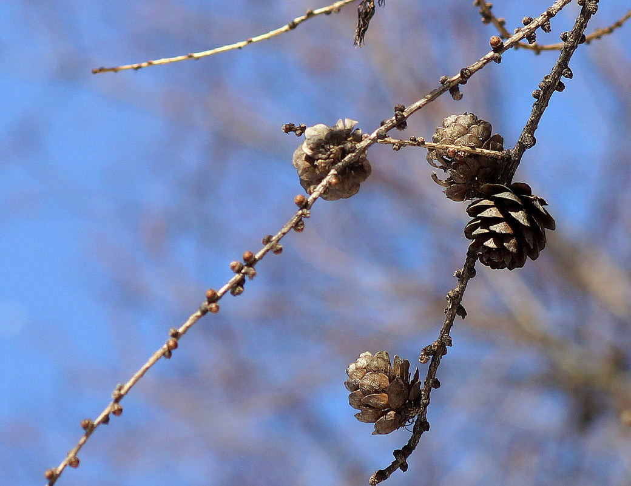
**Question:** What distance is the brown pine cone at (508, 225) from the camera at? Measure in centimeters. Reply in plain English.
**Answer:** The brown pine cone at (508, 225) lies at roughly 24.3 centimeters from the camera.

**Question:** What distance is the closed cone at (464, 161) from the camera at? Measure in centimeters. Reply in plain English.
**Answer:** The closed cone at (464, 161) lies at roughly 25.0 centimeters from the camera.

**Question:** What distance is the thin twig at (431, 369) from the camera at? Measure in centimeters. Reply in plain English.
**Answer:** The thin twig at (431, 369) lies at roughly 23.6 centimeters from the camera.

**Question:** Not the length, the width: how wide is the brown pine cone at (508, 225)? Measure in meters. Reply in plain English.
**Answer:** The physical width of the brown pine cone at (508, 225) comes out to 0.022 meters.

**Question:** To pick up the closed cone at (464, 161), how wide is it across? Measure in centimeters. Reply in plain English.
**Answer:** Edge to edge, the closed cone at (464, 161) spans 2.1 centimeters.

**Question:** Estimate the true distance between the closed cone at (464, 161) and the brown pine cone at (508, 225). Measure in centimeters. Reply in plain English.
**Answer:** The straight-line distance between the closed cone at (464, 161) and the brown pine cone at (508, 225) is 2.1 centimeters.

